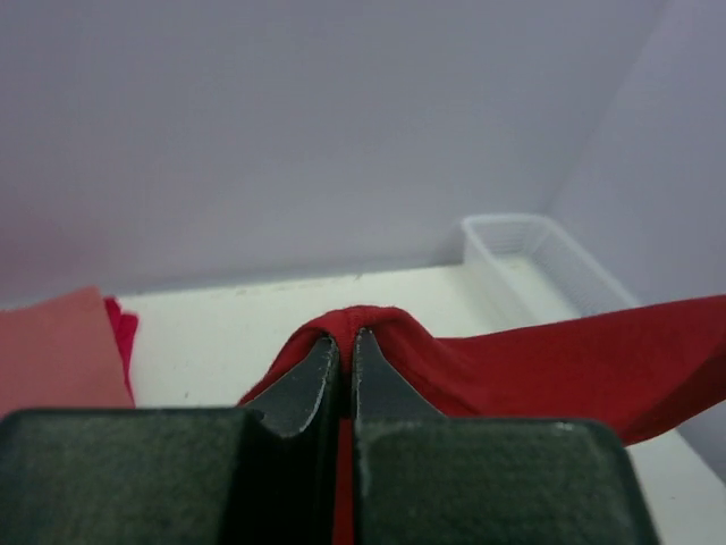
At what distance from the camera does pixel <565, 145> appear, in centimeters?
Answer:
Roughly 92.8 cm from the viewpoint.
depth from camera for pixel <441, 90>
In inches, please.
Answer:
Estimated at 28.1 in.
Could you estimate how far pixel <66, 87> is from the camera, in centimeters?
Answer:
Looks like 50.6 cm.
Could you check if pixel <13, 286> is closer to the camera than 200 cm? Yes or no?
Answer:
Yes
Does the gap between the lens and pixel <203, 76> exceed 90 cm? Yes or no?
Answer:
No
